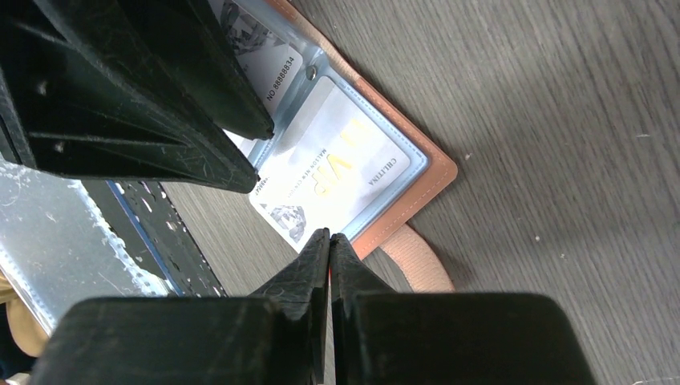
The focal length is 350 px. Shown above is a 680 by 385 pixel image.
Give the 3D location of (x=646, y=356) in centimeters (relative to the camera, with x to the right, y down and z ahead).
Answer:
(12.7, 6.5, 14.1)

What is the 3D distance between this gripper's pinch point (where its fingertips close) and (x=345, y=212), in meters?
0.025

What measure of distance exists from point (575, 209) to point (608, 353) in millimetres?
69

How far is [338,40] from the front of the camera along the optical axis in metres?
0.151

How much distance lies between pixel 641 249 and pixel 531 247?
3.6 cm

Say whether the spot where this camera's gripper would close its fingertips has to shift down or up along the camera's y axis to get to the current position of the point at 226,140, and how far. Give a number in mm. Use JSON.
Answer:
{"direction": "up", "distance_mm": 40}

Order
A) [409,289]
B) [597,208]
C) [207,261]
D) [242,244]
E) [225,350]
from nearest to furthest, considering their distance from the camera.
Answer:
[225,350] → [597,208] → [409,289] → [242,244] → [207,261]

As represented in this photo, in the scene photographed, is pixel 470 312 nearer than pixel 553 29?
Yes

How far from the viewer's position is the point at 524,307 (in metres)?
0.034

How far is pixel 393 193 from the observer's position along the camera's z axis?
0.507 feet

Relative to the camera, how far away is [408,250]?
0.568 feet

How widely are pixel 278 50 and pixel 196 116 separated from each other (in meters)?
0.052

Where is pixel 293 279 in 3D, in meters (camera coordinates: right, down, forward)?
(-0.011, 0.022, 0.091)

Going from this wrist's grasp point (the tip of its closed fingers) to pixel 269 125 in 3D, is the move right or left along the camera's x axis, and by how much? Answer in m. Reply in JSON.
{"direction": "left", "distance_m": 0.029}

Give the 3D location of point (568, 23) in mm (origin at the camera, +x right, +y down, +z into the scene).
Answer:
(76, -56, 112)

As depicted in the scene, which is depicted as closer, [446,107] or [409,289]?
[446,107]

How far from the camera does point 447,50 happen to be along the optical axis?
0.132 m

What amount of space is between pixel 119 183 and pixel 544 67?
30.9 cm

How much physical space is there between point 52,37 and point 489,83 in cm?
13.9

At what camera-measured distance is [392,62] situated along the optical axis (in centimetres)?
14.4

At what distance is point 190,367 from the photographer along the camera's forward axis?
1.19 inches

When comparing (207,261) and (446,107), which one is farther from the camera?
(207,261)

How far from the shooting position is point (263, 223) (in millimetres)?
223

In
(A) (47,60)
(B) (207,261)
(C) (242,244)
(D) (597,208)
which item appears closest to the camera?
(A) (47,60)

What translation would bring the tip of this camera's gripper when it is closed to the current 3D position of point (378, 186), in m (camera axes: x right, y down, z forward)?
(0.022, -0.023, 0.008)

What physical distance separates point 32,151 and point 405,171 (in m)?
0.135

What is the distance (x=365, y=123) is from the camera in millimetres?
149
